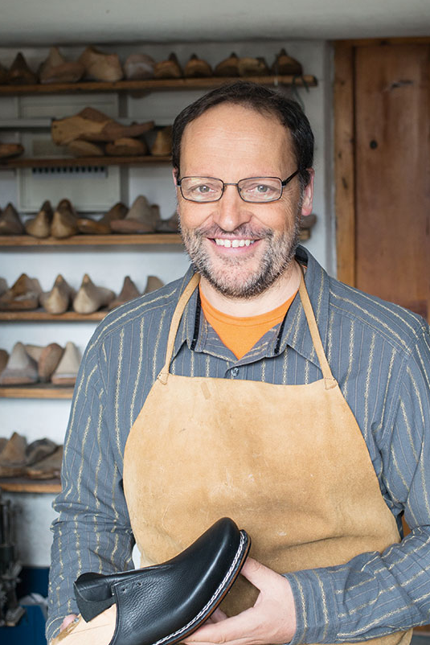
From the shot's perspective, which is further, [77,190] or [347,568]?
[77,190]

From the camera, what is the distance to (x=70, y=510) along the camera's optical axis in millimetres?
1637

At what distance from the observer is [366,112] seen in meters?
3.22

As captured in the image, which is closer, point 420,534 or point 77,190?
point 420,534

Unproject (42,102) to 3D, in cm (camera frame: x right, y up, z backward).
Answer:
(-71, 91, -338)

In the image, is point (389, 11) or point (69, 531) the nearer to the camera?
point (69, 531)

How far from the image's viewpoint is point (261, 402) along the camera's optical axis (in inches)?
59.8

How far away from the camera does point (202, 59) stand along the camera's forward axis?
314 centimetres

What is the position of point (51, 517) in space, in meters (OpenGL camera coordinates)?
(-0.70, -0.83, -3.49)

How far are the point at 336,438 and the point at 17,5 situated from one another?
7.50ft

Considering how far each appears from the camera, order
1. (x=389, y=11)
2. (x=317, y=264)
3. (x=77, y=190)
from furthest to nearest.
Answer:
(x=77, y=190) > (x=389, y=11) > (x=317, y=264)

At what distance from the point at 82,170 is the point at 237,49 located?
80cm

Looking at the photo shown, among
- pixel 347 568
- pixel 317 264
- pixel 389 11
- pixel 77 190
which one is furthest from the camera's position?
pixel 77 190

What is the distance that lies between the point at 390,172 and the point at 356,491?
6.55 ft

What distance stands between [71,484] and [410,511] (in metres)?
0.67

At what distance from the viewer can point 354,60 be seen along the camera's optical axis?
3.21 meters

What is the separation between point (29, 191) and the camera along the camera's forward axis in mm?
3359

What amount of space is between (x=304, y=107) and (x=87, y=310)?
1.17 m

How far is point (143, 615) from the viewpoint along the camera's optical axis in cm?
127

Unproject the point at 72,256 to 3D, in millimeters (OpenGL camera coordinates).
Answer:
(-598, 276, -3432)

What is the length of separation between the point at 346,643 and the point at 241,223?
79cm

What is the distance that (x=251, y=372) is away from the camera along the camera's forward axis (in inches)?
62.3

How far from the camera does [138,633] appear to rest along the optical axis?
1267 millimetres
